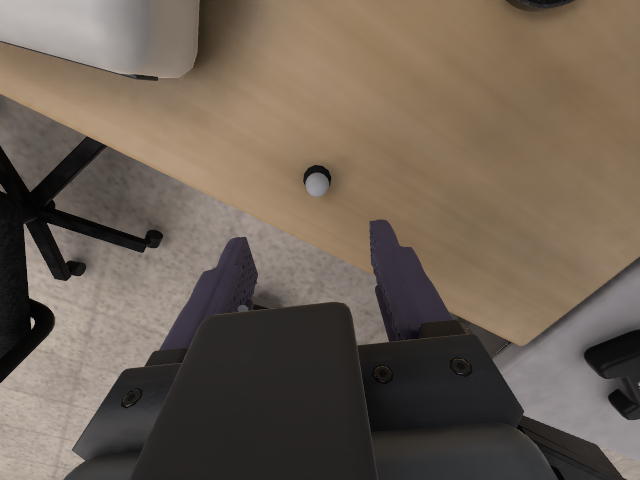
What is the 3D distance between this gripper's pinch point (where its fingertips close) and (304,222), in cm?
9.6

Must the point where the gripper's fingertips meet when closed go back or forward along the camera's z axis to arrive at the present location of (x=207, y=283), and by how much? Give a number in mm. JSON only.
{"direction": "back", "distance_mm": 40}

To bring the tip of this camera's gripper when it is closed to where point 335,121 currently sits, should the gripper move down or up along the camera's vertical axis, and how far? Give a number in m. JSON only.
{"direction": "up", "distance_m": 0.097}

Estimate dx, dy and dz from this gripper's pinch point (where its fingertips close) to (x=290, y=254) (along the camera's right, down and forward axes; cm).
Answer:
(-11.4, 5.3, 94.7)

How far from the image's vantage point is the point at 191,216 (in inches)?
40.26

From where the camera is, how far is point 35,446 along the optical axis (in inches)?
69.06

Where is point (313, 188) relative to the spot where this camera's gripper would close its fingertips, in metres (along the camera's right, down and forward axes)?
(0.000, -0.045, 0.051)

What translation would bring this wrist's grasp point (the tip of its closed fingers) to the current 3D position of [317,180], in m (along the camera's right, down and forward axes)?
(0.003, -0.051, 0.050)

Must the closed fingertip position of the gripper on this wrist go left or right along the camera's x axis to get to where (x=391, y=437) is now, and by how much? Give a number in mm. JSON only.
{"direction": "right", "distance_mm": 19}

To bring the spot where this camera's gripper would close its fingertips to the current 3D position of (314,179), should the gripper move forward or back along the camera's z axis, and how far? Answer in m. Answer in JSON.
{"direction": "forward", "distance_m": 0.050}

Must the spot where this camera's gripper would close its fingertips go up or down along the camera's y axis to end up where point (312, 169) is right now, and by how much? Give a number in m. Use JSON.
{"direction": "up", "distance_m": 0.063}

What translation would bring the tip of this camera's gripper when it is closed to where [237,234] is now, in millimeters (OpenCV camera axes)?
(-314, -27, 902)

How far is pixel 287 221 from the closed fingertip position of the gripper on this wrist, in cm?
9.8

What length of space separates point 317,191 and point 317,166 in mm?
27

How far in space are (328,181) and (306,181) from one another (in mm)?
17

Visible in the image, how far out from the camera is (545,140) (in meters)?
0.22

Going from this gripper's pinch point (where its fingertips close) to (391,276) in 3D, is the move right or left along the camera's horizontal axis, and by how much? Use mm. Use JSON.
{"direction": "right", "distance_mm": 33}

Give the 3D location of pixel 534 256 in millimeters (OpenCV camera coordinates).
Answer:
(212, 16, 271)

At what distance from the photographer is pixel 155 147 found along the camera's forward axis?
219mm

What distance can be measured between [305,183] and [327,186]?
26 mm
